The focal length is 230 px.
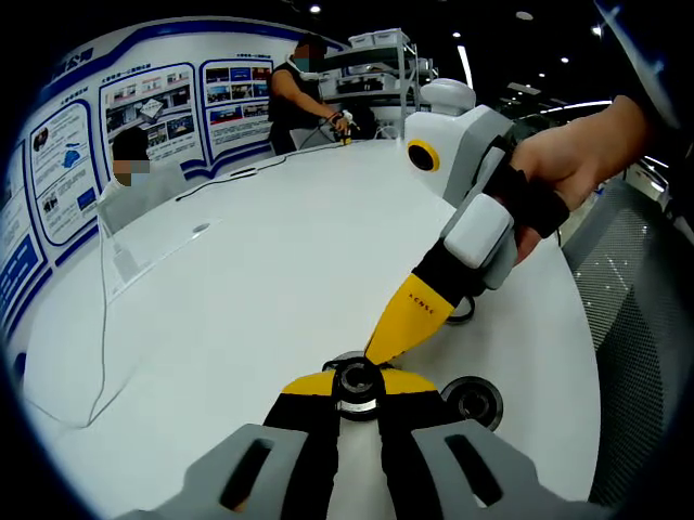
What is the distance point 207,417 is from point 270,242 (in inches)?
9.31

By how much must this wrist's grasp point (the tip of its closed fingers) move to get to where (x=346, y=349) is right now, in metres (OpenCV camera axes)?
(-0.009, 0.003, 0.044)

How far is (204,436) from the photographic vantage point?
9.6 cm

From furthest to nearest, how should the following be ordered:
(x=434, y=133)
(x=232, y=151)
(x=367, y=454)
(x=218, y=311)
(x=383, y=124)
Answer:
(x=383, y=124), (x=232, y=151), (x=218, y=311), (x=434, y=133), (x=367, y=454)

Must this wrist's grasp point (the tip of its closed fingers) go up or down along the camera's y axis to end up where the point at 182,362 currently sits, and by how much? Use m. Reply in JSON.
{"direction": "down", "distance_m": 0.025}

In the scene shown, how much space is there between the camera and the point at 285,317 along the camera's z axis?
187 mm

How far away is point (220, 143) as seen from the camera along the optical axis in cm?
172.1

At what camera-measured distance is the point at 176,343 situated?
0.159 m

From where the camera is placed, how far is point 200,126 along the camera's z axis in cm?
144.9

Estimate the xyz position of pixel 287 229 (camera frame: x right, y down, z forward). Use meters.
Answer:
(-0.097, -0.054, 0.328)

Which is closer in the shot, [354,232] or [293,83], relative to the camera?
[354,232]

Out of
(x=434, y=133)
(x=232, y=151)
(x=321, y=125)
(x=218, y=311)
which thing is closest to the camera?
(x=434, y=133)

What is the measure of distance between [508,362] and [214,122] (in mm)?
2469

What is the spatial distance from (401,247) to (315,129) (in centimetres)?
143.8

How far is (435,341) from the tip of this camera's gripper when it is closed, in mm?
72

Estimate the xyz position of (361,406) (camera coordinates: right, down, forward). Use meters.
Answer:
(0.004, 0.078, 0.109)

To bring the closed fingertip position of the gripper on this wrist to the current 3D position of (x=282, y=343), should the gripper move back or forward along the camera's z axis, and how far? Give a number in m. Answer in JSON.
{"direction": "forward", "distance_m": 0.050}

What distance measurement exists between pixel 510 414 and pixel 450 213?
308 mm

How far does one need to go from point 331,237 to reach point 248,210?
0.746ft

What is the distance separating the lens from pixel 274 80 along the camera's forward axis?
37.24 inches

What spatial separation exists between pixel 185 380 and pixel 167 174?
3.270 feet

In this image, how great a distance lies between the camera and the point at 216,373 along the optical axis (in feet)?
0.459

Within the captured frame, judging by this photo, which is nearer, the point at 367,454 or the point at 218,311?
the point at 367,454

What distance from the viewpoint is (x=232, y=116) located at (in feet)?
5.554

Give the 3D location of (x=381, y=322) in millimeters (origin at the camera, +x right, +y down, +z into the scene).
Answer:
(13, 27, 105)

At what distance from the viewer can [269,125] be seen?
6.929 ft

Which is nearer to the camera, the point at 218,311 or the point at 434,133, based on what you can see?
the point at 434,133
